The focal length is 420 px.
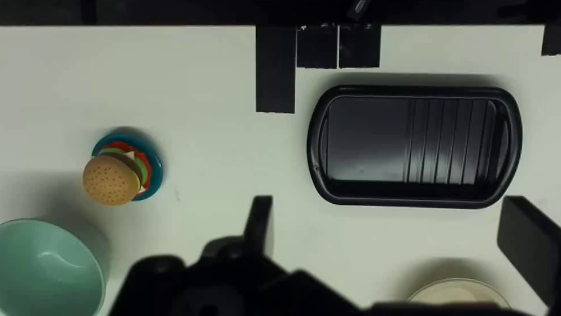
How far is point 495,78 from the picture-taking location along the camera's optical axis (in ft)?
1.64

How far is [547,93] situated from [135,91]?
0.52 m

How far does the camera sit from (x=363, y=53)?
1.664 ft

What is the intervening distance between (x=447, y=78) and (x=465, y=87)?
0.03 meters

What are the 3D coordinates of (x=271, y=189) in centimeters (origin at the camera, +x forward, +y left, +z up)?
(57.6, 1.2, -4.4)

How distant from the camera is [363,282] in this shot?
0.60 metres

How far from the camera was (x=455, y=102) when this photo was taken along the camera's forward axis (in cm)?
50.7

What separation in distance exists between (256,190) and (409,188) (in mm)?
206

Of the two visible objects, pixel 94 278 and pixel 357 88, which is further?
pixel 94 278

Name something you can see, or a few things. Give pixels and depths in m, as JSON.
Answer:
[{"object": "burger toy", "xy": [112, 180], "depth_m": 0.528}, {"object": "light green bowl", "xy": [43, 277], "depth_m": 0.621}, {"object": "black ridged tray", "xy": [417, 146], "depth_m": 0.530}]

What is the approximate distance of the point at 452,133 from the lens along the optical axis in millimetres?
519

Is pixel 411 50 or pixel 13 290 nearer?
pixel 411 50

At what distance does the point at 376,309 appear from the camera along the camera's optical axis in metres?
0.09

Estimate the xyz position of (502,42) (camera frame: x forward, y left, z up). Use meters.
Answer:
(0.486, -0.264, 0.137)

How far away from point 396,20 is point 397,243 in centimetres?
29.6

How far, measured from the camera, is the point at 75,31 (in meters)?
0.54

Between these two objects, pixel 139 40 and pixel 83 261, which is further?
pixel 83 261

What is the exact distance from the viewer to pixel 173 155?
1.889 feet
